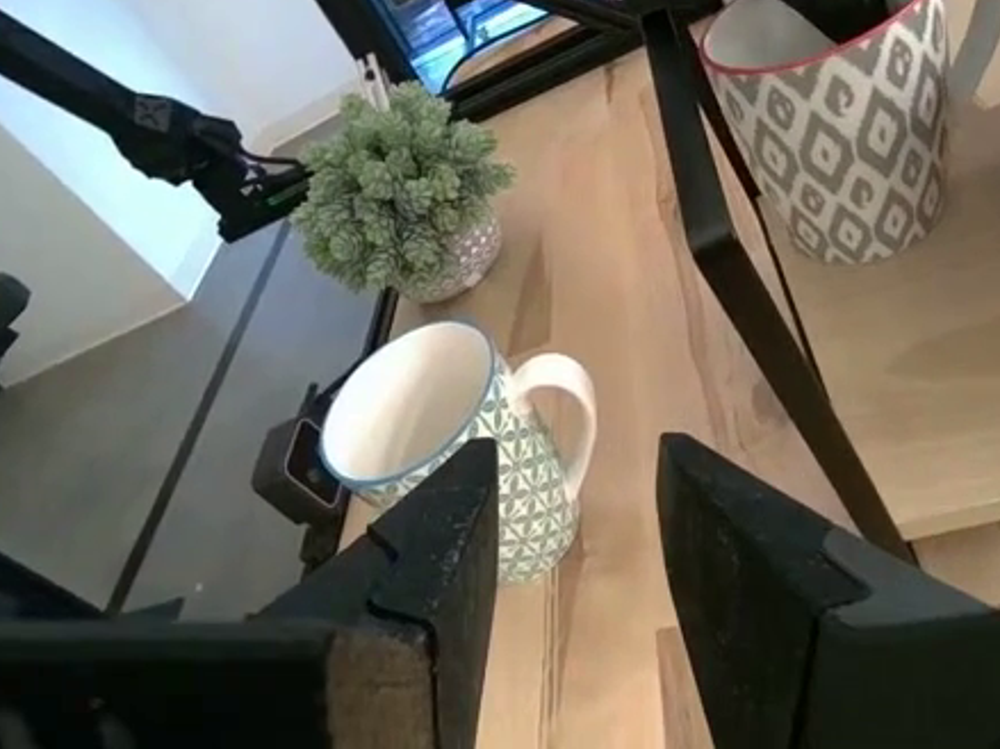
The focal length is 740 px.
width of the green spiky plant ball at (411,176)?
0.110 metres
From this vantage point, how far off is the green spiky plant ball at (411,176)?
0.458 metres
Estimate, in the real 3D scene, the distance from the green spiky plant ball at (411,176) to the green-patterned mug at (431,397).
0.174 metres
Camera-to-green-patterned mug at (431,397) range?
0.342 metres
